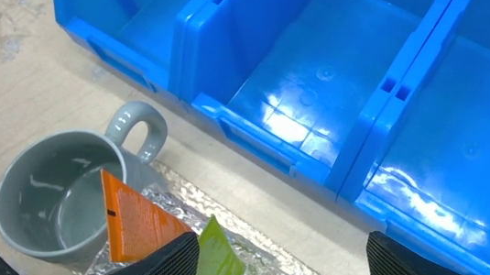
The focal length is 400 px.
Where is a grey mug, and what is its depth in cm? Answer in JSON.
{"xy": [49, 208], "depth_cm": 32.2}
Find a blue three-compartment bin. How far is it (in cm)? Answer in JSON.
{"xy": [429, 65], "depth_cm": 26.6}
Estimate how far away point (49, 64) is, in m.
0.416
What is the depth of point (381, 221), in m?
0.286
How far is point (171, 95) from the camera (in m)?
0.342
